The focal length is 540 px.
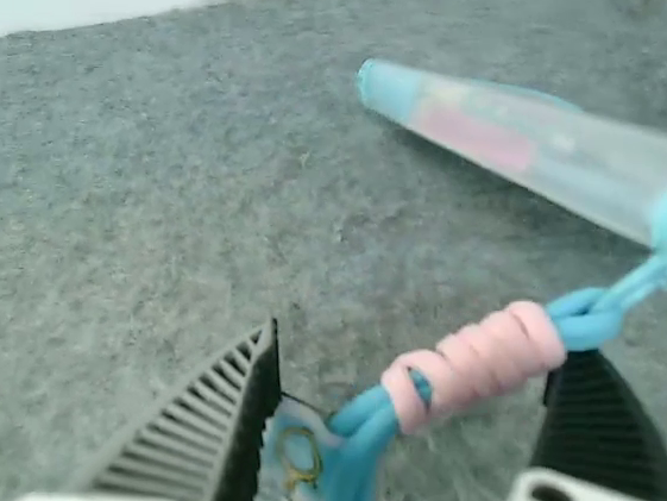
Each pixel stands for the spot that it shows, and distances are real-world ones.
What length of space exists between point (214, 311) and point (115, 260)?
0.049m

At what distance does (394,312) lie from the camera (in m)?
0.216

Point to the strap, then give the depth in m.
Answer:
[480, 349], 0.113 m

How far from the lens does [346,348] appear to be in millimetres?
210

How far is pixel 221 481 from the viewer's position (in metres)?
0.080

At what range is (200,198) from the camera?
0.242m

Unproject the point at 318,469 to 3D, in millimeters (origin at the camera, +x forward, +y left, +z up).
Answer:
(121, 3, -48)

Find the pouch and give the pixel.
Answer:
(528, 150)

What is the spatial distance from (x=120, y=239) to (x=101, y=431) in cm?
7.8

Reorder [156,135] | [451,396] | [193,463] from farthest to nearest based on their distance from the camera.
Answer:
1. [156,135]
2. [451,396]
3. [193,463]

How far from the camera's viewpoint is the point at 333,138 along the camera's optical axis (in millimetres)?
260

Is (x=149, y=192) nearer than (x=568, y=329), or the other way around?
(x=568, y=329)

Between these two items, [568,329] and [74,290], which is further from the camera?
[74,290]

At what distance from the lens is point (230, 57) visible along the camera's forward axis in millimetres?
286

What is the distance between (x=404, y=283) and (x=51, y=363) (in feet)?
0.459

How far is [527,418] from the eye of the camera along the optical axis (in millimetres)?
194

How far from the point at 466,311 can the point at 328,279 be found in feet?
0.187

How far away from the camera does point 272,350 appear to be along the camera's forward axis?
11.4cm

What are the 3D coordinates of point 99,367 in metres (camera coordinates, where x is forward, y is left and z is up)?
(0.204, 0.088, -0.044)
